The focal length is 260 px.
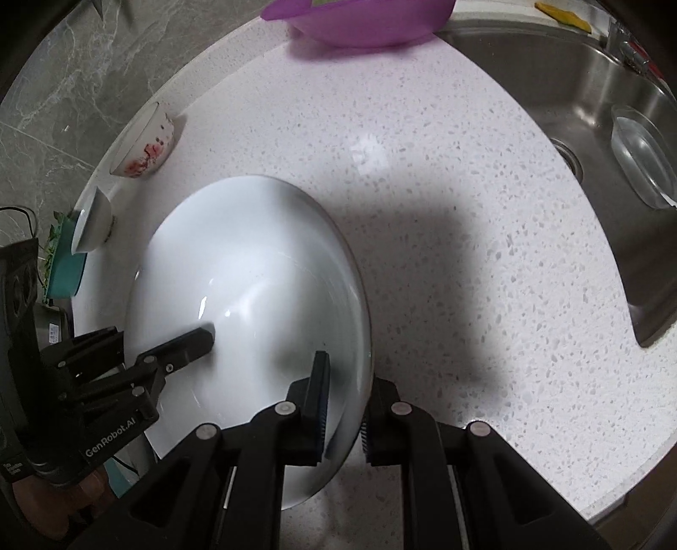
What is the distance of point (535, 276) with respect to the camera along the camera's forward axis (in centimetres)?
11.2

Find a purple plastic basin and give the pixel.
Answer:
(360, 21)

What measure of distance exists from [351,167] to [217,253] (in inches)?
4.04

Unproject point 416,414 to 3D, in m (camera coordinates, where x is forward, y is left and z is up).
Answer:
(0.071, -0.024, -0.037)

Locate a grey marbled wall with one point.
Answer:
[63, 105]

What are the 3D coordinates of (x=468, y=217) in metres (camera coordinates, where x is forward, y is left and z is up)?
(0.129, -0.073, 0.044)

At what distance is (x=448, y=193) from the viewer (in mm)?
135

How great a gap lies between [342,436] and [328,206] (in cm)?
13.3

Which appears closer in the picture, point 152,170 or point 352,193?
point 352,193

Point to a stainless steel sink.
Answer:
(571,85)

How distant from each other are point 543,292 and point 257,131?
0.258m

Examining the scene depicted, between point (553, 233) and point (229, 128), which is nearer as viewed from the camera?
point (553, 233)

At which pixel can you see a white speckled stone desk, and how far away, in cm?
(423, 178), 14.2 cm

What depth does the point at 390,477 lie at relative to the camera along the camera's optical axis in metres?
0.120

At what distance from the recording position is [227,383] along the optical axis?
5.99 inches

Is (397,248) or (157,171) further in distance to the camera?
(157,171)

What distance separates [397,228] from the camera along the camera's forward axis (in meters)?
0.143

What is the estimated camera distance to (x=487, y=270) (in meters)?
0.122

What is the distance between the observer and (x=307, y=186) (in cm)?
16.8

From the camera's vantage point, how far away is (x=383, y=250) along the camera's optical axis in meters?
0.143

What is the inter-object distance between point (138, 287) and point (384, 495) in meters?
0.200
